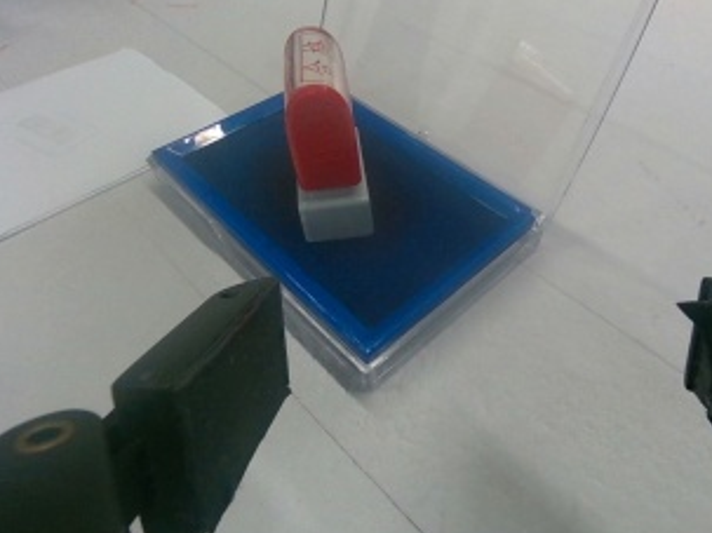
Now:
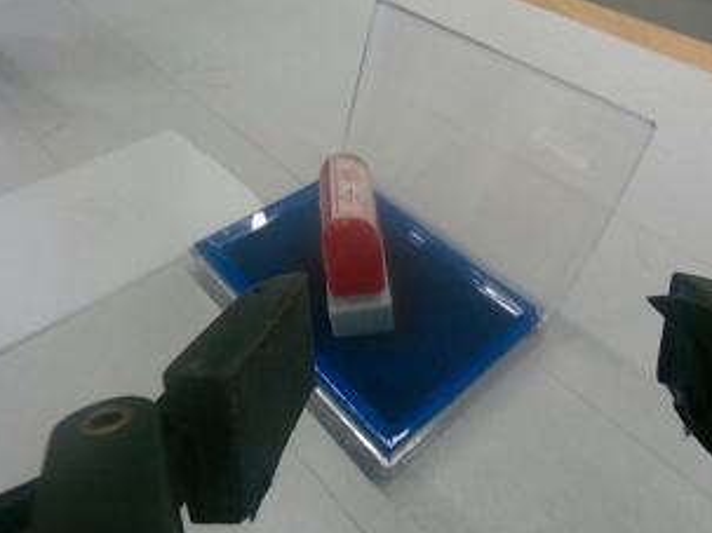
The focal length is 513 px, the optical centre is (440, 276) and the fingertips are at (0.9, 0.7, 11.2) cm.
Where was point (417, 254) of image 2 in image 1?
[397, 159]
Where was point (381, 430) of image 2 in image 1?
[361, 339]
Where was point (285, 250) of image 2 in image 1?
[252, 157]
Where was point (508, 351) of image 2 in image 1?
[500, 255]
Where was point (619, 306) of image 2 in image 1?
[619, 213]
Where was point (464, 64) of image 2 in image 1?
out of view
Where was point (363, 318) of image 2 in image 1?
[338, 217]
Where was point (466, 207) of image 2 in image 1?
[451, 116]
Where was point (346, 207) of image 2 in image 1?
[313, 77]
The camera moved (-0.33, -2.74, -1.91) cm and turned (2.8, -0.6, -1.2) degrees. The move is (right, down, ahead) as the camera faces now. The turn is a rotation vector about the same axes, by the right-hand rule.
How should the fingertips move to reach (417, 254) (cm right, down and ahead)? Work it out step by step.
Match in image 1: (397, 159)
Lens distortion: small
Without the rotation = (397, 159) rotated by (-2.8, 0.6, 1.2) degrees = (405, 184)
Parallax in y = 184 - 254 = -70 px
Pixels from centre = 184 - 276 = -92 px
Depth = (focal length * move down - pixels from centre * move ahead) / parallax = (513 * (-2.74) - (-92) * (-1.91)) / (-70) = (-1405.62 - 175.72) / (-70) = -1581.34 / (-70) = 22.6 cm
Right of the camera = (x - centre x) * depth / focal length = (417 - 440) * 22.6 / 513 = -1.0 cm
Down from the camera = (y - centre y) * depth / focal length = (254 - 276) * 22.6 / 513 = -1.0 cm
From the fingertips = (right, down, depth) - fingertips = (-1.0, -1.0, 22.6) - (0.9, 0.7, 11.2) = (-1.9, -1.7, 11.4) cm
Between the fingers? no
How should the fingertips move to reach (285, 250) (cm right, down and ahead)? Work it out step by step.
Match in image 1: (252, 157)
Lens distortion: small
Without the rotation = (252, 157) rotated by (-2.8, 0.6, 1.2) degrees = (262, 180)
Parallax in y = 180 - 250 = -70 px
Pixels from centre = 180 - 276 = -96 px
Depth = (focal length * move down - pixels from centre * move ahead) / parallax = (513 * (-2.74) - (-96) * (-1.91)) / (-70) = (-1405.62 - 183.36) / (-70) = -1588.98 / (-70) = 22.7 cm
Right of the camera = (x - centre x) * depth / focal length = (285 - 440) * 22.7 / 513 = -6.9 cm
Down from the camera = (y - centre y) * depth / focal length = (250 - 276) * 22.7 / 513 = -1.2 cm
From the fingertips = (right, down, depth) - fingertips = (-6.9, -1.2, 22.7) - (0.9, 0.7, 11.2) = (-7.8, -1.9, 11.5) cm
Between the fingers? no
